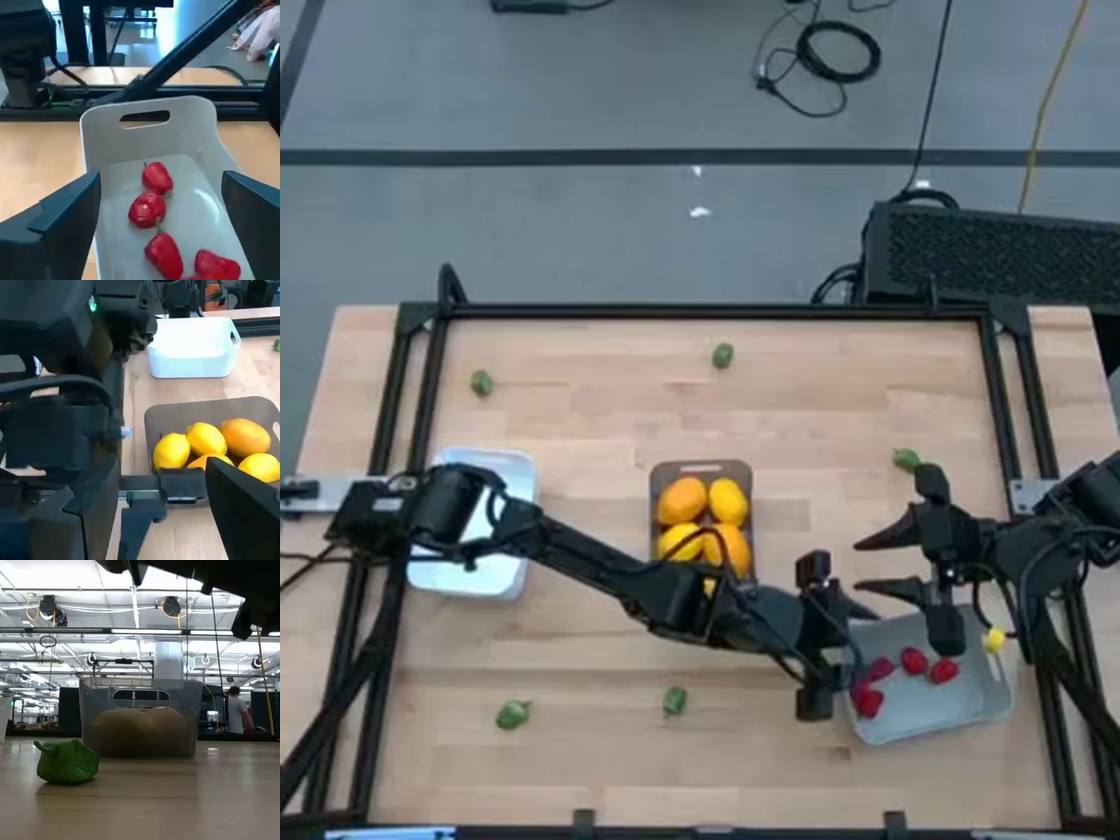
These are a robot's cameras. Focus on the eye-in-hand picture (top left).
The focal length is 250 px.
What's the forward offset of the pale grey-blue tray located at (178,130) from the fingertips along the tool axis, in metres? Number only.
0.182
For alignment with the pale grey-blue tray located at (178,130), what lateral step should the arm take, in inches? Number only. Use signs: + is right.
1.3
